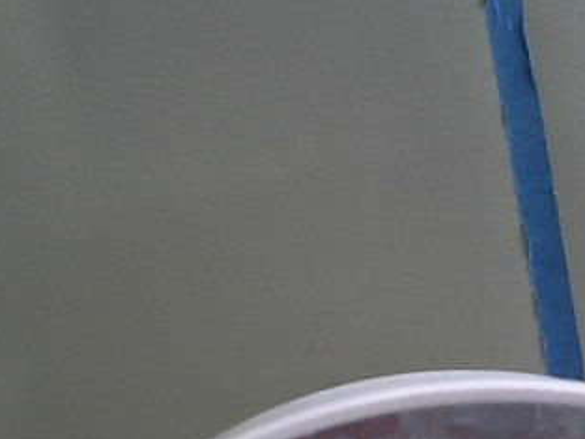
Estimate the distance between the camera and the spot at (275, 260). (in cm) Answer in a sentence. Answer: In this image, the depth of the spot at (275, 260) is roughly 23 centimetres.
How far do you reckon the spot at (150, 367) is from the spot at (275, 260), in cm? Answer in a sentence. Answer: The actual distance between the spot at (150, 367) and the spot at (275, 260) is close to 5 centimetres.
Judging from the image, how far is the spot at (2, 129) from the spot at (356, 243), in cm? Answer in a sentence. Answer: Measured point to point, the spot at (2, 129) and the spot at (356, 243) are 10 centimetres apart.
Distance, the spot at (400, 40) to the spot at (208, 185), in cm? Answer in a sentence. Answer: From the spot at (400, 40) to the spot at (208, 185) it is 6 centimetres.
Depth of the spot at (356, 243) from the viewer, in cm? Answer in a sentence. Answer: The spot at (356, 243) sits 23 centimetres from the camera.
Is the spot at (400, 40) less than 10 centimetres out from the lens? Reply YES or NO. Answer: NO.
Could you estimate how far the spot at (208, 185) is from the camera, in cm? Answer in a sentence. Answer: The distance from the camera to the spot at (208, 185) is 23 centimetres.
